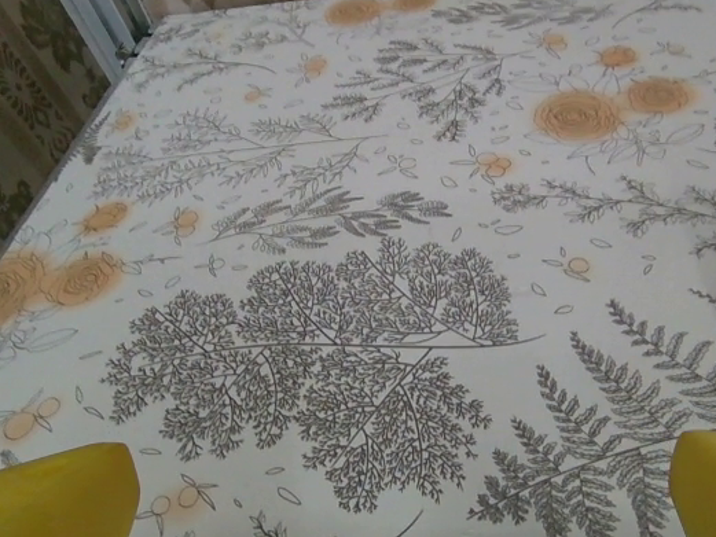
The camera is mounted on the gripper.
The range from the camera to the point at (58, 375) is 21.3 centimeters.
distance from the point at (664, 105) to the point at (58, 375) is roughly 29.0 centimeters
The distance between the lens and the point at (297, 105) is 30.1 centimeters.
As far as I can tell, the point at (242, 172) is 27.2 centimeters from the camera.
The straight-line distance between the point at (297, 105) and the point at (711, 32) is 22.8 centimeters.
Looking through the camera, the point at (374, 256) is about 22.1 centimeters away.
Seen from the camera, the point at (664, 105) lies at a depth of 24.6 centimeters.
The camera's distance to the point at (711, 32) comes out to 27.5 centimeters.
